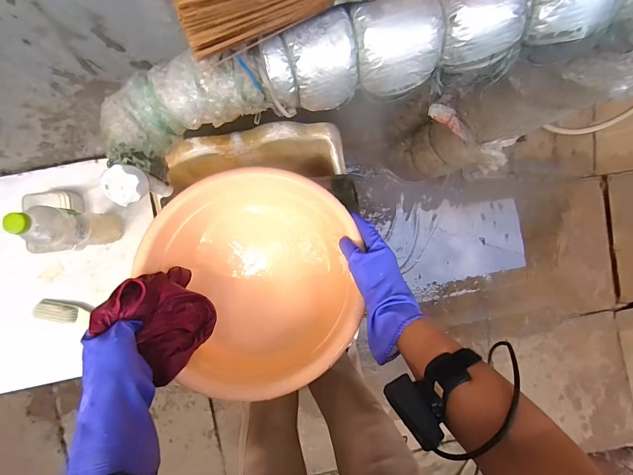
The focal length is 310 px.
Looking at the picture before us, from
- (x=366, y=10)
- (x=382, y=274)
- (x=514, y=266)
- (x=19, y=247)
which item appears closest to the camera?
(x=366, y=10)

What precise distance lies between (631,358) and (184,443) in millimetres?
1677

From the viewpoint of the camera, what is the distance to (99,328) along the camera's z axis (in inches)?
15.77

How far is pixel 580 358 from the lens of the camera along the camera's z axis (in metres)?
1.165

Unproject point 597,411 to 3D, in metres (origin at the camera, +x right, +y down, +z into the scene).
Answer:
(1.040, 0.644, 1.156)

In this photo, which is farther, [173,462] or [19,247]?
[173,462]

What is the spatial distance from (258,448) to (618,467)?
4.643 feet

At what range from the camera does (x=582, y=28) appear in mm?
301

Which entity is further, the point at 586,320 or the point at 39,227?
the point at 586,320

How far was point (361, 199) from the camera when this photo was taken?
3.577 feet

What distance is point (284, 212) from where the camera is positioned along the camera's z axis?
58.6cm

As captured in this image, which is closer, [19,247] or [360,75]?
[360,75]

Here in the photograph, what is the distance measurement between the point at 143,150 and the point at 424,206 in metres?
0.948

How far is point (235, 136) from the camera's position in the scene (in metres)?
0.575

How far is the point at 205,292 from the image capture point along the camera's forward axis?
613 millimetres

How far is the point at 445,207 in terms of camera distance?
1.115m

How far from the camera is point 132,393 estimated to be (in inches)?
14.07

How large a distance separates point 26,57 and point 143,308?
0.312 m

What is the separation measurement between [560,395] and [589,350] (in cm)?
21.4

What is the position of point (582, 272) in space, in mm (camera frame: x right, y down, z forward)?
(986, 128, 1159)

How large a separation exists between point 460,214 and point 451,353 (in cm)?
88.2

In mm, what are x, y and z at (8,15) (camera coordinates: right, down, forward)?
(-274, -197, 279)

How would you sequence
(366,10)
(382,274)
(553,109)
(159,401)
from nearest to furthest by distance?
(366,10) → (382,274) → (553,109) → (159,401)
